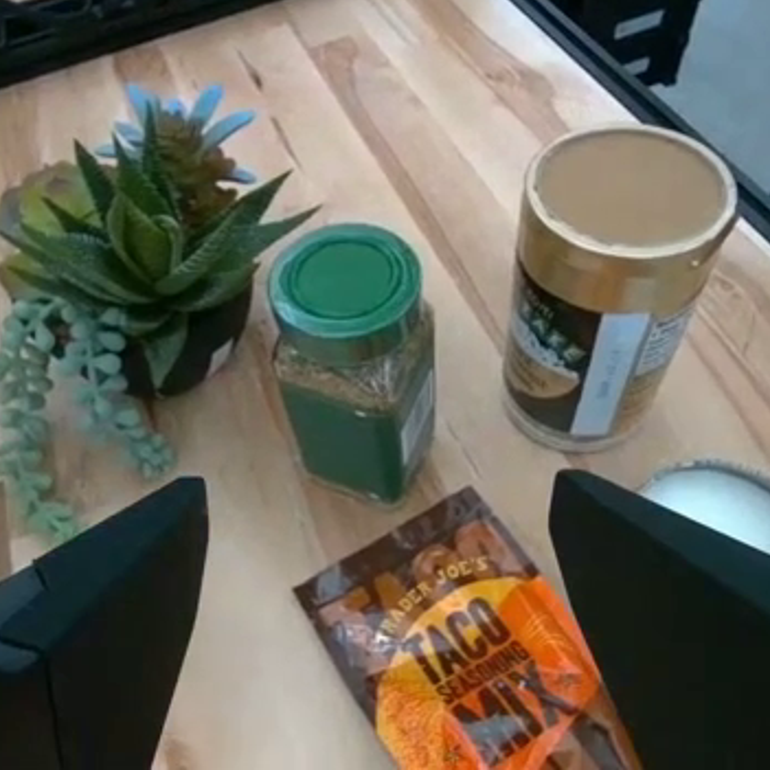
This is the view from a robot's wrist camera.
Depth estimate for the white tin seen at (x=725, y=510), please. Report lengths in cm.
22.9 cm
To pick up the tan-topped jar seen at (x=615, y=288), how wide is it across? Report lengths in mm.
52 mm
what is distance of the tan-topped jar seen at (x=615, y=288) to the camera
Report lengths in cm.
20.1 cm
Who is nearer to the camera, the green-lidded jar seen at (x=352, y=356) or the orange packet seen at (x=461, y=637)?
The green-lidded jar
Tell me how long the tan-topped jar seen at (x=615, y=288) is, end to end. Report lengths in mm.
114 mm
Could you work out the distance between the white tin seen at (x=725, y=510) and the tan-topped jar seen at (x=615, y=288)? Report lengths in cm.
8.7 cm
